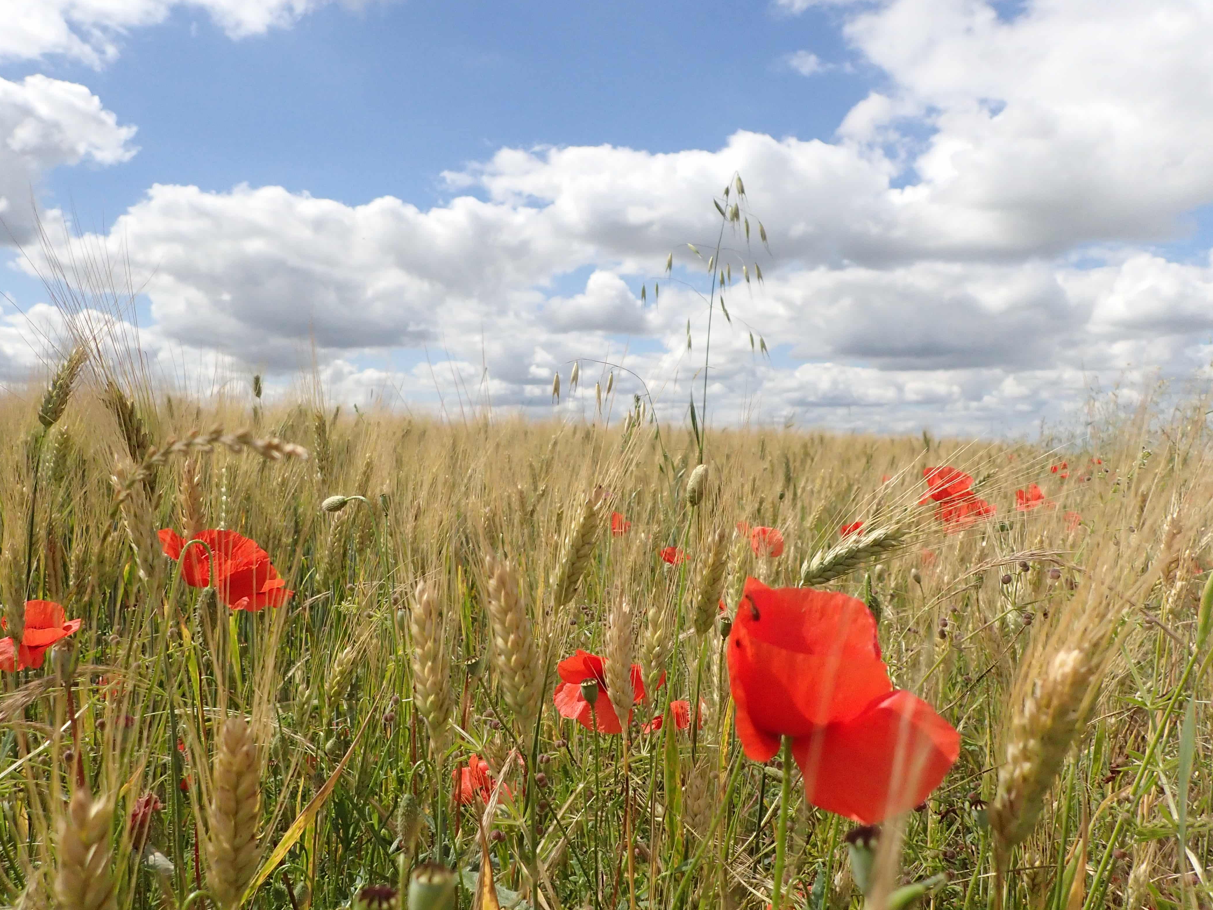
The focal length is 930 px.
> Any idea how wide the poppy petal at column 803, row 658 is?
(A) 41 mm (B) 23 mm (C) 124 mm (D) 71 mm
A
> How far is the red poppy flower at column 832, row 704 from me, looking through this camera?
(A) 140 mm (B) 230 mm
B
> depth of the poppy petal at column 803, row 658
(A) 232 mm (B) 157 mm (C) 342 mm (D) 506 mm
A
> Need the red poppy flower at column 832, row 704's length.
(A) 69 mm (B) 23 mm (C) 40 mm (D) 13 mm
A
